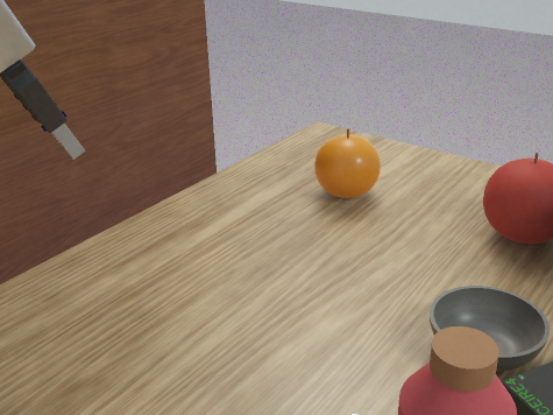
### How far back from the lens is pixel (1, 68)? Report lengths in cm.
38.0cm.

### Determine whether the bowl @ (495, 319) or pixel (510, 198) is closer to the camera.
The bowl @ (495, 319).

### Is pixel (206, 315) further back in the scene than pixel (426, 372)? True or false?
True.

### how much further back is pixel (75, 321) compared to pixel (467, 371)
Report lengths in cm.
22.4cm.

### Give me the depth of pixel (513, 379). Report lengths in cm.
38.3cm.

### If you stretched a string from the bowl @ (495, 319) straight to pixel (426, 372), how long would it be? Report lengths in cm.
19.6cm.

